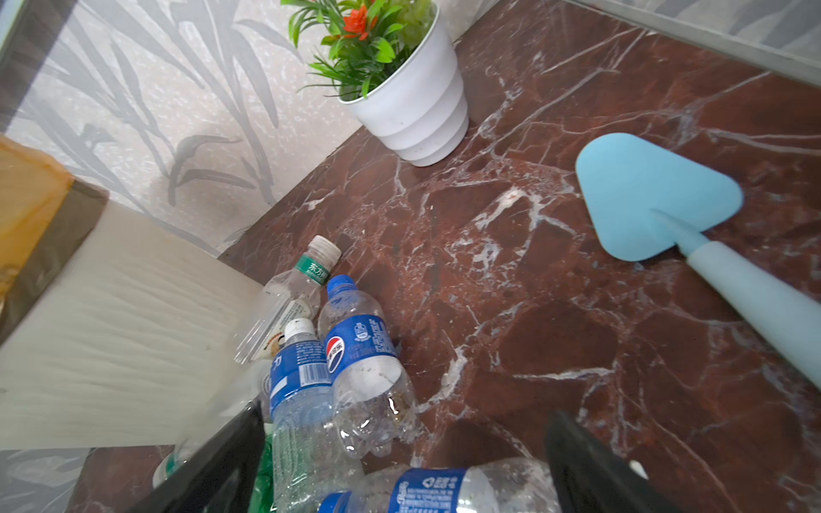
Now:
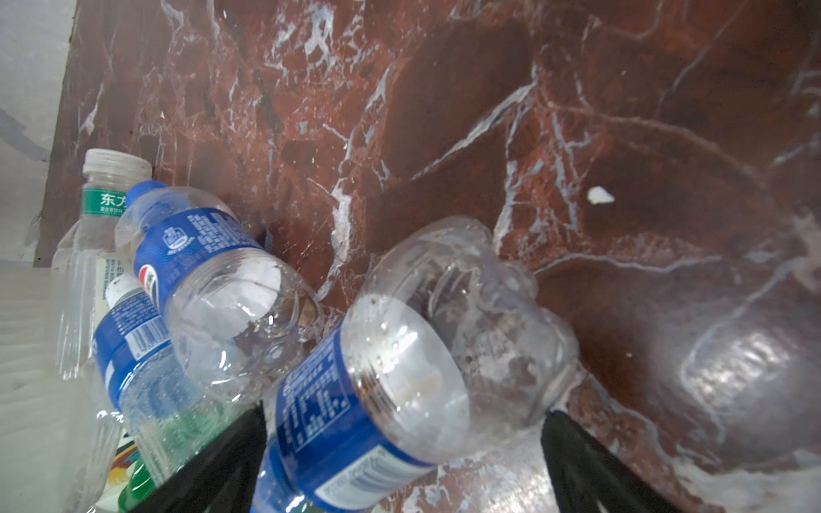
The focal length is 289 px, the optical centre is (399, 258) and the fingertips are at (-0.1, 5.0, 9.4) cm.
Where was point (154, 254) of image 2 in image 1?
[346, 334]
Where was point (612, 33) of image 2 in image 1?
[670, 374]
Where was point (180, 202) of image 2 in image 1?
[367, 306]
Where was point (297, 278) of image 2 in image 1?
[407, 387]
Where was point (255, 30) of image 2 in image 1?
[446, 227]
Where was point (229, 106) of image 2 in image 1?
[410, 255]
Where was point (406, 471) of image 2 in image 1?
out of view
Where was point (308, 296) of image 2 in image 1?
[410, 404]
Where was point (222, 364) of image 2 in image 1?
[361, 427]
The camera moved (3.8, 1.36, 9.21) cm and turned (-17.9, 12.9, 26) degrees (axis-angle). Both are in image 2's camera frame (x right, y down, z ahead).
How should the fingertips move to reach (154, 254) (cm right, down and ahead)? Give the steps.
Match in image 1: (346, 334)
Lens distortion: small
With the camera's turn undone = (346, 334) rotated by (17.9, -12.9, -26) degrees = (301, 277)
Parallax in x = 301 − 154 = 147 px
Pixels from centre = 301 − 399 = -98 px
Depth = (focal length × move right − pixels from centre × move ahead) ÷ parallax = (289 × 3.8 − (-98) × 9.21) ÷ 147 = (1098.2 − (-902.58)) ÷ 147 = 2000.78 ÷ 147 = 13.6 cm
Right of the camera = (x − centre x) × depth ÷ focal length = (154 − 399) × 13.6 ÷ 289 = -11.5 cm
Down from the camera = (y − centre y) × depth ÷ focal length = (254 − 258) × 13.6 ÷ 289 = -0.2 cm
Offset = (right, down, depth) − fingertips = (-11.5, -0.2, 13.6) − (-0.1, 5.0, 9.4) = (-11.4, -5.2, 4.2) cm
Would closing now pinch that exact spot? no
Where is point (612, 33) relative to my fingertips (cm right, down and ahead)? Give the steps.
Match in image 1: (670, 374)
Lens distortion: small, but non-square pixels can throw off triangulation
Depth by eye ≈ 9.6 cm
Right of the camera ≈ 7.1 cm
Down from the camera ≈ -7.0 cm
Offset = (right, down, depth) − fingertips = (7.1, -7.0, 9.6) − (-0.1, 5.0, 9.4) = (7.2, -12.0, 0.2) cm
Would closing now pinch that exact spot? no
